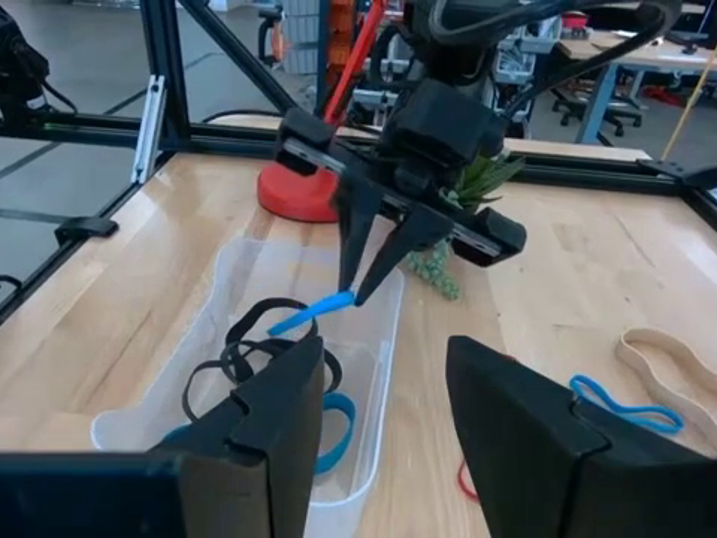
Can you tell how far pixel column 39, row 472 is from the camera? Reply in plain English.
Pixel column 39, row 472 has a depth from the camera of 3.4 centimeters.
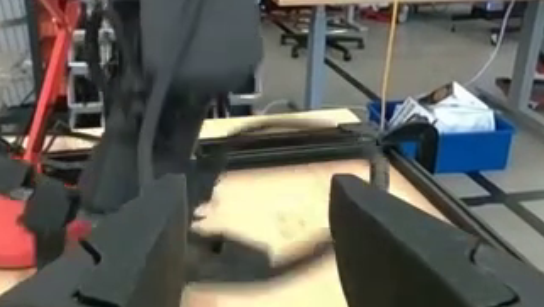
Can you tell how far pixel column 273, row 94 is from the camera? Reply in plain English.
Pixel column 273, row 94 has a depth from the camera of 328.3 centimeters.
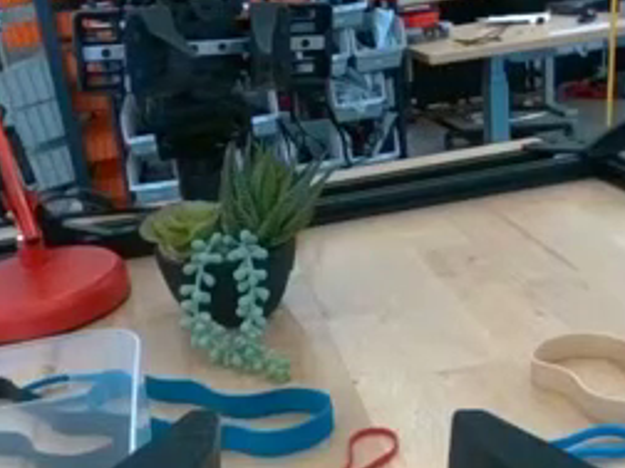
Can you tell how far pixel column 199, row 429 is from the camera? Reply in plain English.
Pixel column 199, row 429 has a depth from the camera of 9.6 centimeters.
